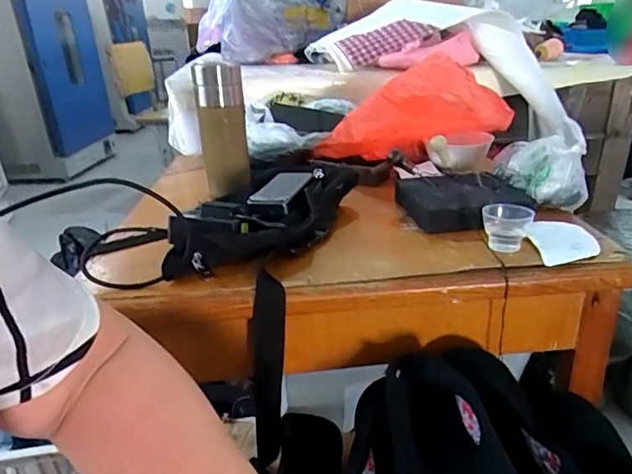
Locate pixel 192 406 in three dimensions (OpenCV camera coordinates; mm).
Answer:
(-78, 107, 321)

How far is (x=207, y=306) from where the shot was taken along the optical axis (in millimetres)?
506

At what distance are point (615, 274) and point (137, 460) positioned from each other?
48.7 centimetres

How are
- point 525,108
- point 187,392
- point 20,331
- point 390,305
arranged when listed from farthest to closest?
1. point 525,108
2. point 390,305
3. point 187,392
4. point 20,331

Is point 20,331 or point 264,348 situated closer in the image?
point 20,331

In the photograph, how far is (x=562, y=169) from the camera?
63.5 cm

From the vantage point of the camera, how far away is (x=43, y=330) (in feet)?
0.91

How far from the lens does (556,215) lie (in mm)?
623

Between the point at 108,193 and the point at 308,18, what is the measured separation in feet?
5.25

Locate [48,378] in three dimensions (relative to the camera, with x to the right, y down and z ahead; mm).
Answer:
(-148, 79, 289)

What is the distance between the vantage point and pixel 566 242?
55.6 cm

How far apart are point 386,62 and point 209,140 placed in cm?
43.4

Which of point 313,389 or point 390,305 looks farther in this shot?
point 313,389

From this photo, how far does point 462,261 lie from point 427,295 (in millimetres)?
64

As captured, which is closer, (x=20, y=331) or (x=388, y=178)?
(x=20, y=331)

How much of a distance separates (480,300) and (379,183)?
334 millimetres

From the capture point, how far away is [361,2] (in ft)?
4.29

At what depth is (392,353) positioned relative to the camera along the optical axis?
55.6cm

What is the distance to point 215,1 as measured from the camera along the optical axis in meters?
1.63

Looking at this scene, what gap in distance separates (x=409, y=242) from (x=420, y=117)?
0.882 ft

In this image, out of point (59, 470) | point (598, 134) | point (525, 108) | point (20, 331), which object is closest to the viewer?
point (20, 331)

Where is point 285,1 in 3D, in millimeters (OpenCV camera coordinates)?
(-69, -553, 1213)

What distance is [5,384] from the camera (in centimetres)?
26.8
